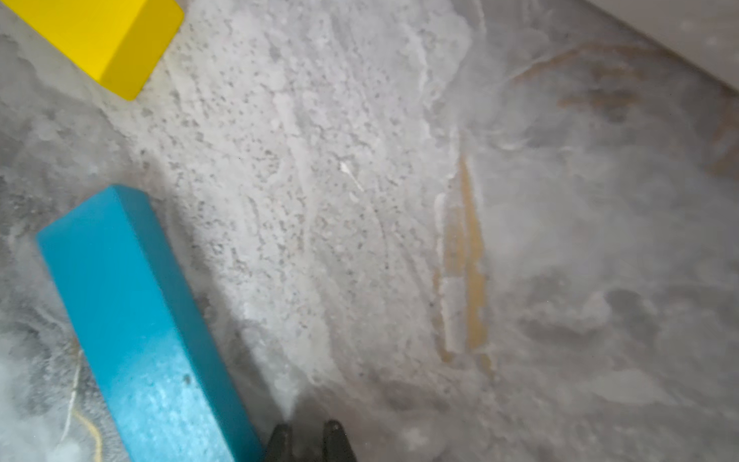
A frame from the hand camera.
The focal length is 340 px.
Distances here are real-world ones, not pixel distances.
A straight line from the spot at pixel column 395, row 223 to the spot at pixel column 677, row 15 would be 8 centimeters long.
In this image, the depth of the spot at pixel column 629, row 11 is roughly 10 centimeters.
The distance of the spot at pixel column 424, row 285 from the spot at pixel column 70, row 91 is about 12 centimeters.
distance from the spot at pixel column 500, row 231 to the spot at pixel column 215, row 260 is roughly 8 centimeters
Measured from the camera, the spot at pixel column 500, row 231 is 10 centimeters away.
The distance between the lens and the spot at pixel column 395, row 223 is 10 centimeters.
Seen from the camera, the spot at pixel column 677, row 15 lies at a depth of 10 centimeters.
